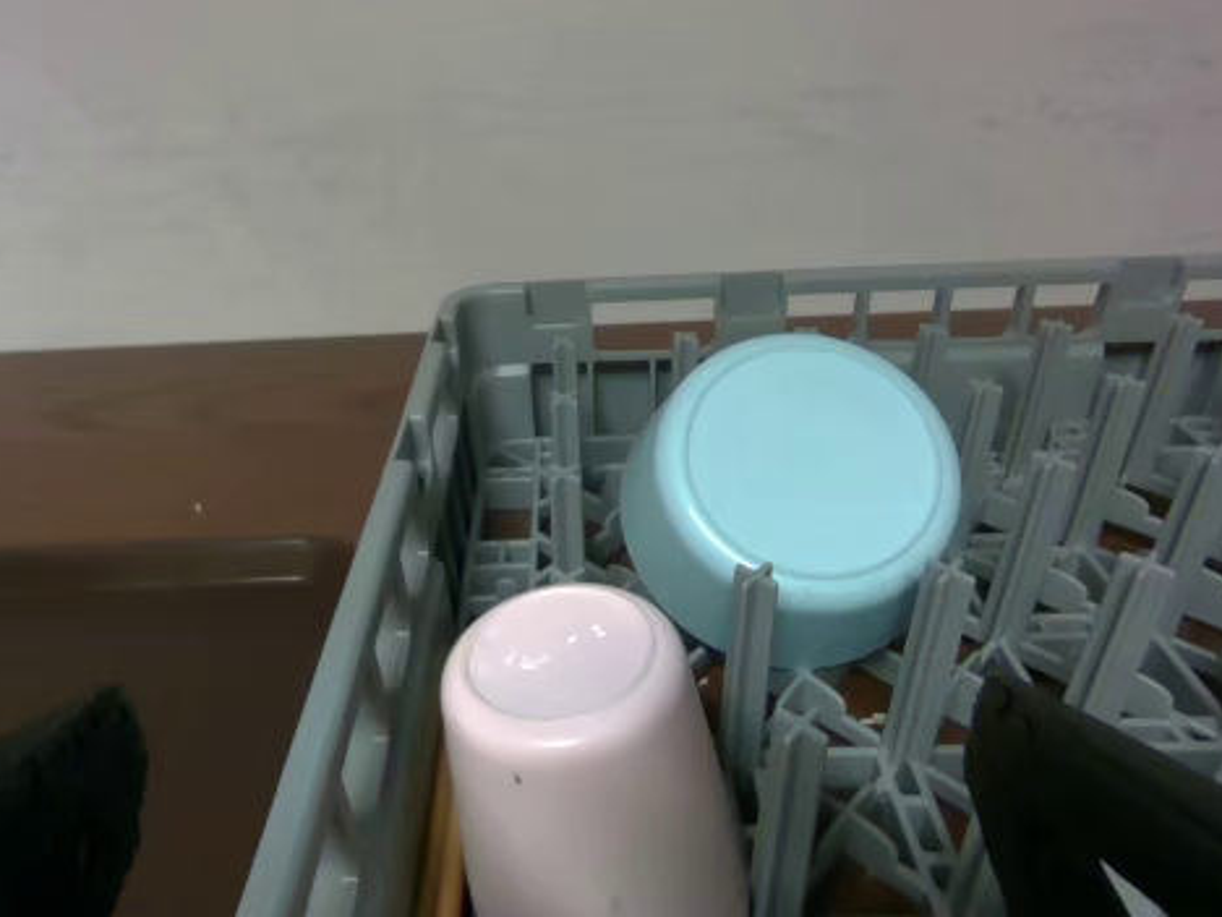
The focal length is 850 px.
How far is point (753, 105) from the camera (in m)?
0.532
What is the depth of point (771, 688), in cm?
28.6
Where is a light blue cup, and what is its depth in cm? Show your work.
Location: (795, 471)
Endpoints: (716, 646), (861, 347)
Apparent size = √((861 - 716)² + (646 - 347)²) = 332 px
Real size ≈ 11.0 cm
Depth = focal length · real size / apparent size = 850 · 11.0 / 332 = 28.2 cm
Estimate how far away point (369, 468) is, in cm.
46.5
